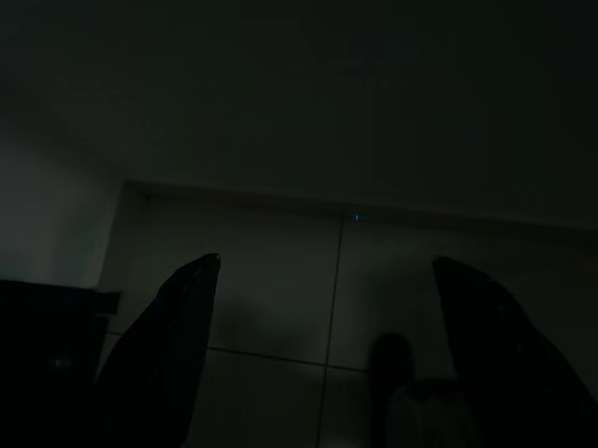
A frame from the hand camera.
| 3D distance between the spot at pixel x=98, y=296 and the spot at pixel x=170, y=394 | 22.0 in |
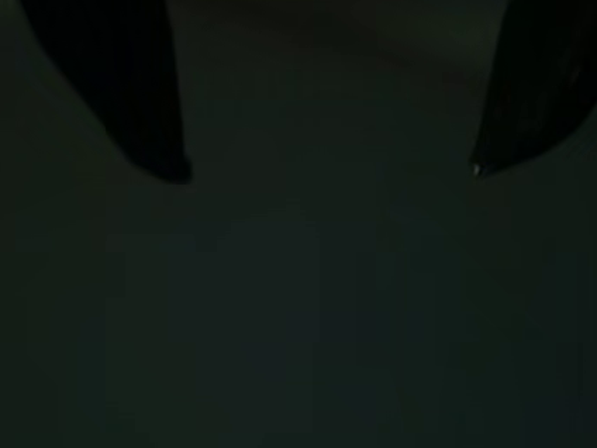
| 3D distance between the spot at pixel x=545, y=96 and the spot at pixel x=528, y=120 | 0.2 in |
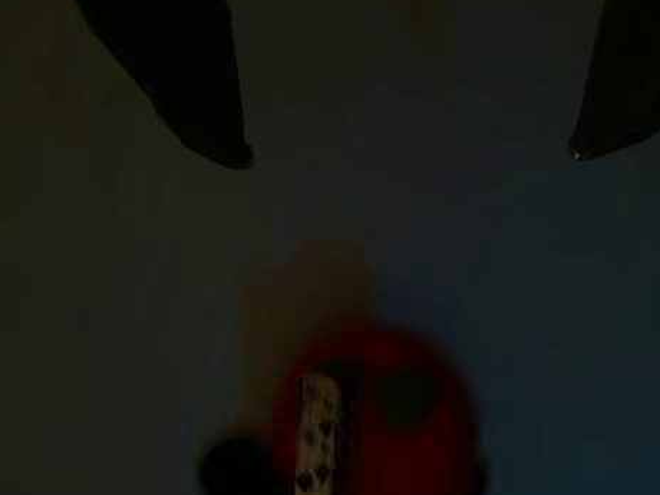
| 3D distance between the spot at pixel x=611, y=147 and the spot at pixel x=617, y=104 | 0.3 in |
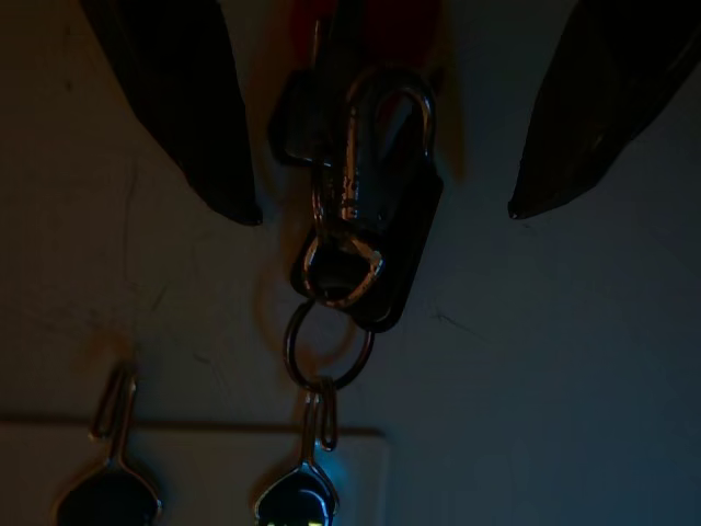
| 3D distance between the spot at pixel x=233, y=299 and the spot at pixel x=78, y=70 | 2.4 in |
